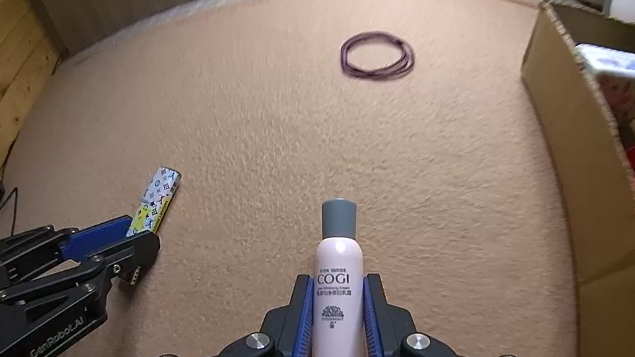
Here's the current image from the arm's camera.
In camera coordinates, the grey cap has a depth of twelve centimetres.
Between the cardboard box at (567,82) and the white bottle at (336,346), the distance is seventeen centimetres.
